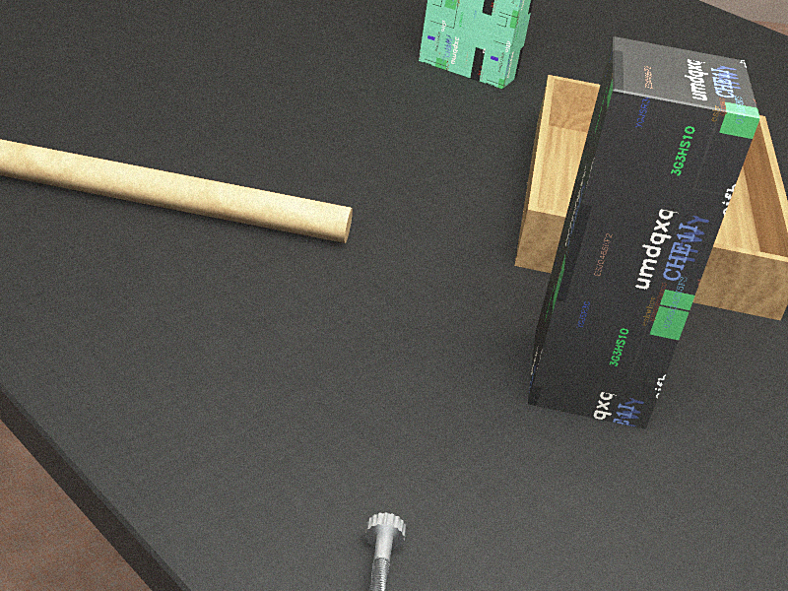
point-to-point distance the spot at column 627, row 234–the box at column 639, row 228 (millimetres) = 7
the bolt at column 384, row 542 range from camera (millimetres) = 490
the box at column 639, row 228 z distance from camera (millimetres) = 526
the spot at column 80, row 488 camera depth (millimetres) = 525
